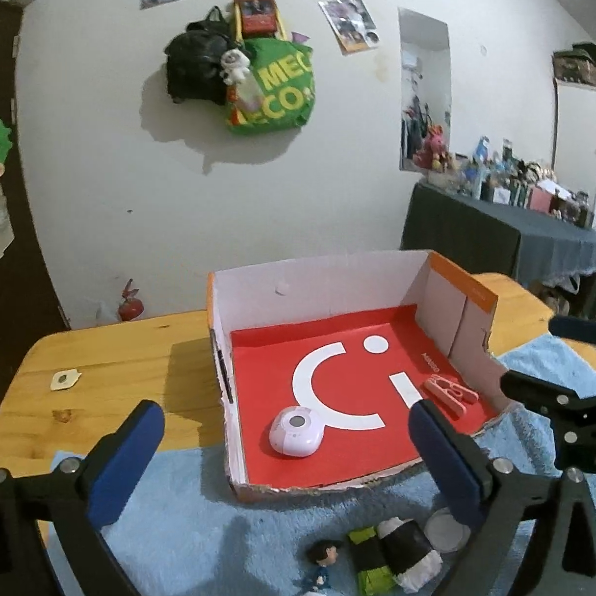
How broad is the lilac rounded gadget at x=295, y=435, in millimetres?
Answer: 46mm.
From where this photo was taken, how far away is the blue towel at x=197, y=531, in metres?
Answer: 0.189m.
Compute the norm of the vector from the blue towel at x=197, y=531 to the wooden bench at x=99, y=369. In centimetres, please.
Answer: 26.8cm.
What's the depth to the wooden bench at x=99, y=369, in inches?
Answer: 13.9in.
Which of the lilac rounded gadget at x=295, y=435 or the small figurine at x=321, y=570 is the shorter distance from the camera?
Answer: The small figurine.
